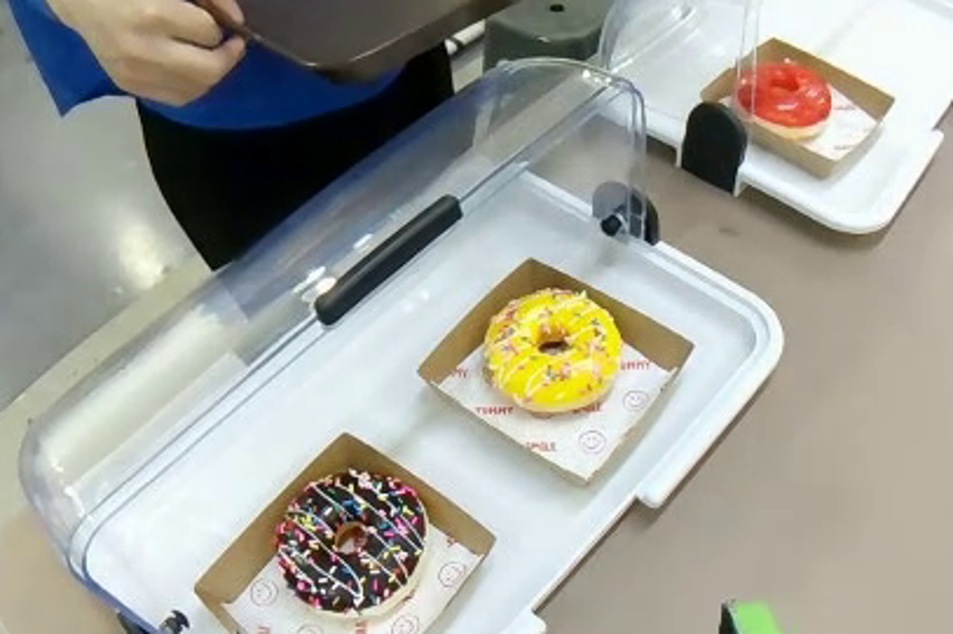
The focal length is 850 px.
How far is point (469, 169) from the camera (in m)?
0.447
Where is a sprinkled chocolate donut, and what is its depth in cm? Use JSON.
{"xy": [350, 539], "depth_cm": 49.7}
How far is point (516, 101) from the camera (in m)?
0.483
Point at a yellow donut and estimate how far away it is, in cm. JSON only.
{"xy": [553, 347], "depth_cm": 57.8}
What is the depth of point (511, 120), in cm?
47.0
